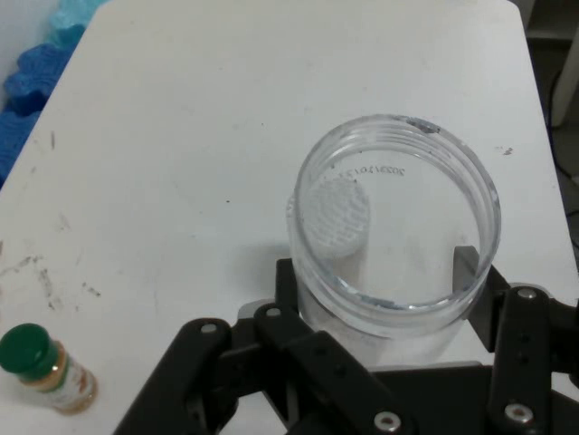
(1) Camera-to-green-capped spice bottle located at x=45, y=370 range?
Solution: From where the picture was taken, the green-capped spice bottle located at x=45, y=370 is about 15.7in away.
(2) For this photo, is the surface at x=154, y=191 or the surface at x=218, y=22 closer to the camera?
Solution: Of the surface at x=154, y=191 and the surface at x=218, y=22, the lower depth value goes to the surface at x=154, y=191.
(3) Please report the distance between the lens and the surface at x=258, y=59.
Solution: The surface at x=258, y=59 sits 28.0in from the camera.
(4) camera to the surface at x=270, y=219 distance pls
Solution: The estimated depth of the surface at x=270, y=219 from the camera is 22.1in.
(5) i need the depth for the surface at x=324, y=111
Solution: The camera is separated from the surface at x=324, y=111 by 25.5in.
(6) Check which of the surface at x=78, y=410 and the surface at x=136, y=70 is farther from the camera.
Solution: Comparing the surface at x=78, y=410 with the surface at x=136, y=70, the object at greater depth is the surface at x=136, y=70.
